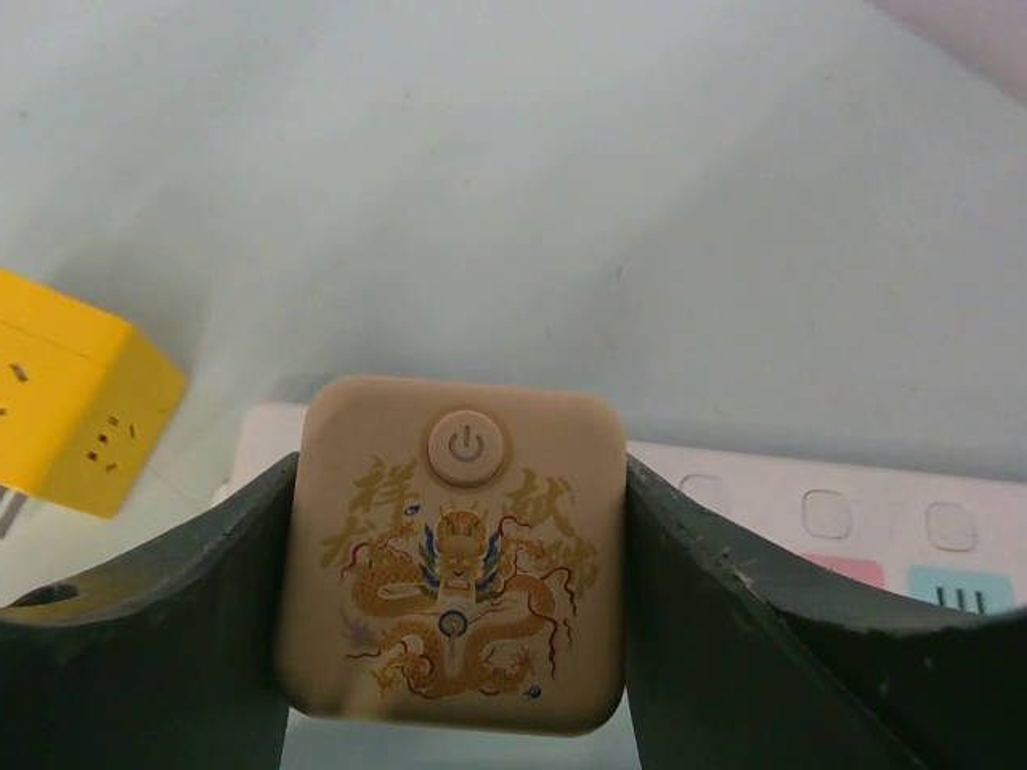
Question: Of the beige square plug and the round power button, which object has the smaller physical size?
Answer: round power button

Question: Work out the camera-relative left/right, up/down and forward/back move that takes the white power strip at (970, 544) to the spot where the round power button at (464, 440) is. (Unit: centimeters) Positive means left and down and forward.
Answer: (+16.8, -4.3, -11.2)

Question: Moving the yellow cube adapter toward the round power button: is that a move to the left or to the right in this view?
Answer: right

